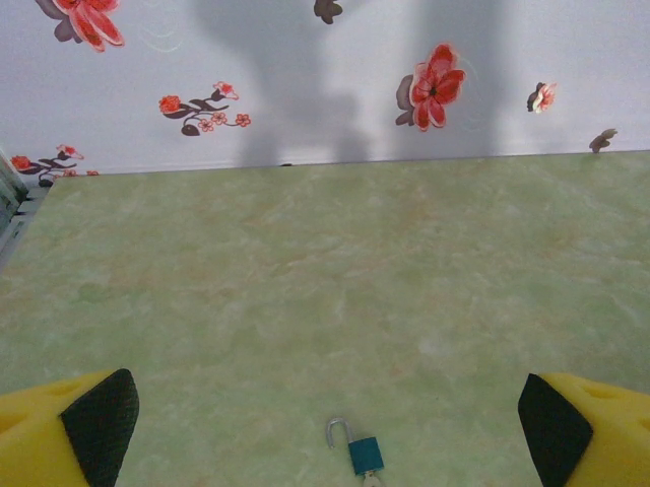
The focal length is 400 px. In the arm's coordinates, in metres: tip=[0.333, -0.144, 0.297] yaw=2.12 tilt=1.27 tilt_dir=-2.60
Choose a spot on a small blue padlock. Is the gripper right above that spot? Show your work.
Small blue padlock: pixel (364, 450)
Spot straight below the gripper: below the picture
Offset right in the picture ~ 0.034 m
Offset up in the picture ~ 0.060 m
Picture right, in the arm's axes = (cos(yaw), sin(yaw)) = (cos(2.12), sin(2.12)) = (-0.522, 0.853)
Picture up, in the arm's axes = (-sin(yaw), cos(yaw)) = (-0.853, -0.522)
Move = offset right * picture right + offset up * picture up = 0.034 * (-0.522, 0.853) + 0.060 * (-0.853, -0.522) = (-0.069, -0.002) m
Goal = tip + move = (0.333, -0.144) + (-0.069, -0.002) = (0.264, -0.146) m
Distance to move = sqrt((-0.069)**2 + (-0.002)**2) = 0.069 m
Lined up (within 0.02 m)? 0.069 >= 0.02, so no
